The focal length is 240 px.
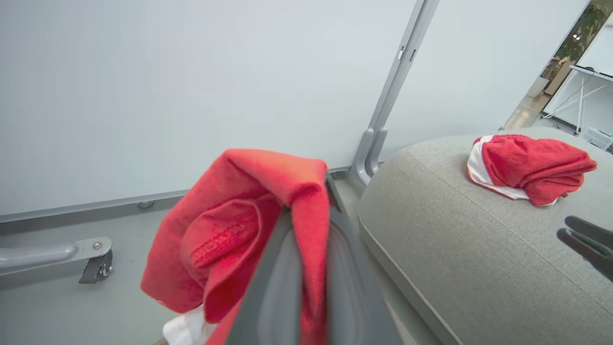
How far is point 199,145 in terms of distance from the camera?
1.810 ft

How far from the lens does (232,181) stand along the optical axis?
95 millimetres

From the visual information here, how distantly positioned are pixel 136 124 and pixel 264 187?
0.497 m

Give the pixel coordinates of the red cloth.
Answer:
(230,230)

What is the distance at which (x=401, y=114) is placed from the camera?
82.1 cm

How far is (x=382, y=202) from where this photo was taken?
53.2cm

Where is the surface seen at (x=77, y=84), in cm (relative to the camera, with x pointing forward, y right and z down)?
(37.7, -38.8, -13.5)

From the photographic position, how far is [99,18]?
34.2 cm

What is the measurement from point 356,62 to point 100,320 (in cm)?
78.6

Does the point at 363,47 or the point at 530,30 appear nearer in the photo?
the point at 363,47

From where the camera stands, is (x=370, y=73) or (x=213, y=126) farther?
(x=370, y=73)

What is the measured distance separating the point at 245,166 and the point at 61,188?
24.22 inches

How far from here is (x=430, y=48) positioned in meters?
0.698

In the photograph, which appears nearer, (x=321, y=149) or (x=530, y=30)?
(x=321, y=149)

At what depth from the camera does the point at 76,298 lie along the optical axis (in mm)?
425

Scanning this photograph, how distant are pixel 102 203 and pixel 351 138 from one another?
2.288 feet

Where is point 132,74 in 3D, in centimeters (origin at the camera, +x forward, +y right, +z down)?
(40.7, -31.0, -16.0)

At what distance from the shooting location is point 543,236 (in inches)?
13.43
